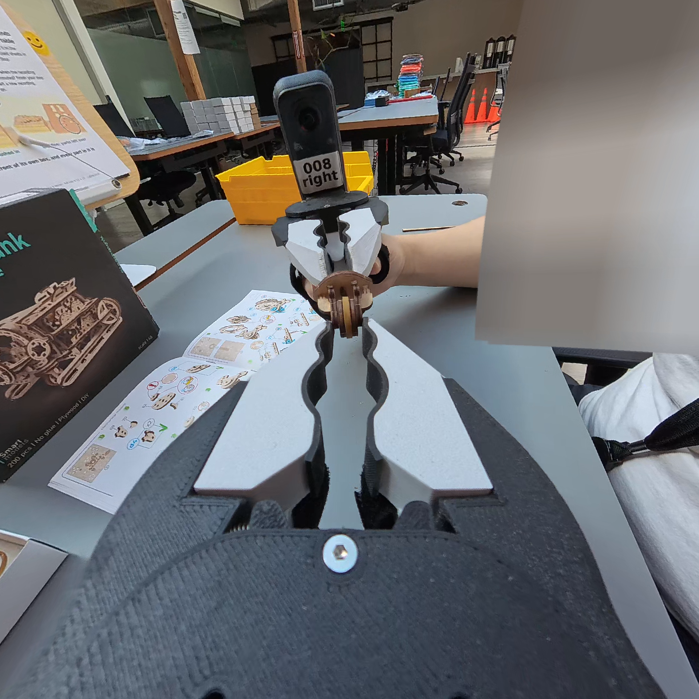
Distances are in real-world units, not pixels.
The estimated distance from the spot at <212, 458> to the spot at <166, 157> is 2736 millimeters.
The spot at <166, 157> is at a depth of 2069 millimeters.
In the comparison between the spot at <180, 130> and the spot at <644, 429>, the closer to the camera is the spot at <644, 429>.
The actual distance between the spot at <585, 481> and the spot at <644, 429> is close to 113 millimeters.
From the lens, the spot at <335, 517> is about 200 millimeters away.
